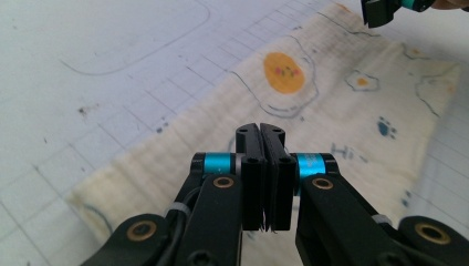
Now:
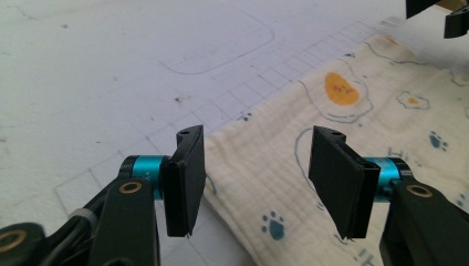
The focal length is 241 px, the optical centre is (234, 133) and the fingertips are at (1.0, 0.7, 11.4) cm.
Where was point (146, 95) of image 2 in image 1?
[40, 109]
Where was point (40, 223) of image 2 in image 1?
out of view
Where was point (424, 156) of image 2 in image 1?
[370, 149]
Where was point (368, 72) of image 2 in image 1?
[319, 45]
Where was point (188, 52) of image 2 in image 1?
[101, 45]
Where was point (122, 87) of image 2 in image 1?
[6, 100]
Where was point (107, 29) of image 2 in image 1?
out of view
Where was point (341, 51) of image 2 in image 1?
[287, 27]
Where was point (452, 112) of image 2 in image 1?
[403, 91]
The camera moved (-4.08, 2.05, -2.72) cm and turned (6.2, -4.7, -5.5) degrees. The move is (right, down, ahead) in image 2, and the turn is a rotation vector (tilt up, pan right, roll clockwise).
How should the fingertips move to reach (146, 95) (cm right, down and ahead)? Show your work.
Same point in image 1: (40, 109)
Lens distortion: small
Without the rotation = (40, 109) rotated by (-6.2, 4.7, 5.5) degrees = (74, 119)
Shift in x = 74 - 146 = -72 px
Pixels from centre = 74 - 234 = -160 px
Depth = (focal length × move right - pixels from centre × move ahead) / shift = (241 × (-4.08) - (-160) × (-2.72)) / (-72) = (-983.28 - 435.2) / (-72) = -1418.48 / (-72) = 19.7 cm
Right of the camera = (x - centre x) × depth / focal length = (146 - 234) × 19.7 / 241 = -7.2 cm
Down from the camera = (y - centre y) × depth / focal length = (95 - 133) × 19.7 / 241 = -3.1 cm
Offset = (right, down, depth) - fingertips = (-7.2, -3.1, 19.7) - (1.0, 0.7, 11.4) = (-8.2, -3.8, 8.3) cm
Is that point where the fingertips would close? no
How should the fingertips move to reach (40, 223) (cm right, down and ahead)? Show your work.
Same point in image 1: out of view, so can't triangulate
Estimated depth ≈ 12.3 cm
Right of the camera = (x - centre x) × depth / focal length = (40 - 234) × 12.3 / 241 = -9.9 cm
Down from the camera = (y - centre y) × depth / focal length = (223 - 133) × 12.3 / 241 = 4.6 cm
Offset = (right, down, depth) - fingertips = (-9.9, 4.6, 12.3) - (1.0, 0.7, 11.4) = (-10.9, 3.9, 0.9) cm
Is that point where the fingertips would close? no
